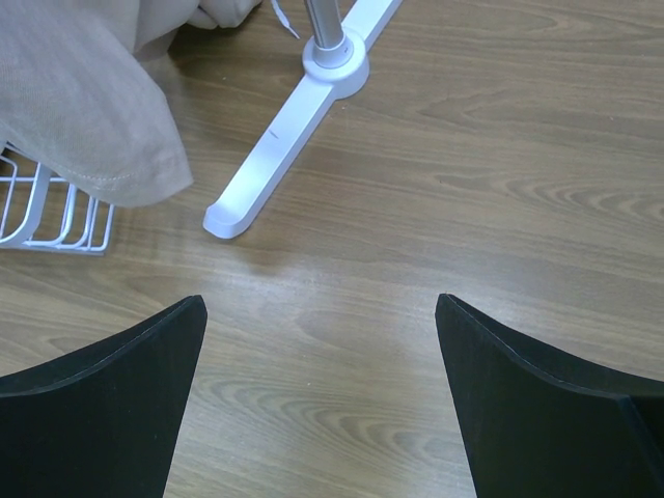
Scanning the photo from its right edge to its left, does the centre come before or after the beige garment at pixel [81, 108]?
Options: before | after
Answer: before
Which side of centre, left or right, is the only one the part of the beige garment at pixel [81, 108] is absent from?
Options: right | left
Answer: right
